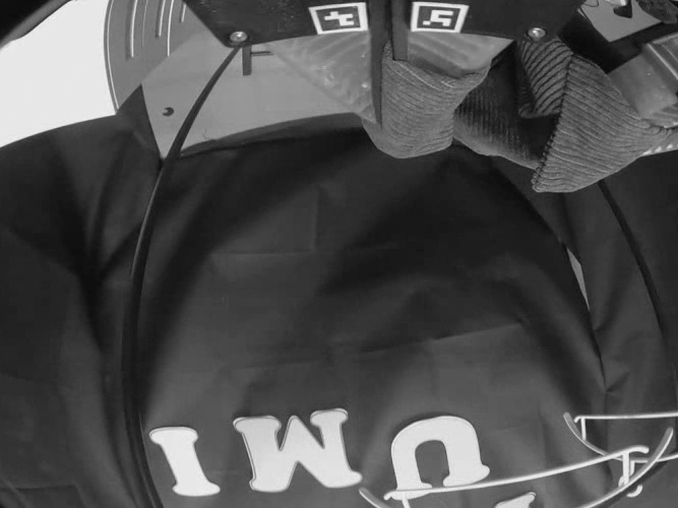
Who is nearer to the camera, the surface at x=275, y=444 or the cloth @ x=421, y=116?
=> the cloth @ x=421, y=116
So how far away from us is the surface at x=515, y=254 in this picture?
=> 93.6 centimetres
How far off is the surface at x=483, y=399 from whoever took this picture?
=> 79.6 centimetres
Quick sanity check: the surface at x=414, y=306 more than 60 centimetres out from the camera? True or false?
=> true
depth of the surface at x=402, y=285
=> 90.6 centimetres
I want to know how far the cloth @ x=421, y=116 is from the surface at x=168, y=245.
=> 100.7 centimetres
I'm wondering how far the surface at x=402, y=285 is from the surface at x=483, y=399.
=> 45.6 centimetres
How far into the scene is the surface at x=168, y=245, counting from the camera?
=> 94.6 centimetres
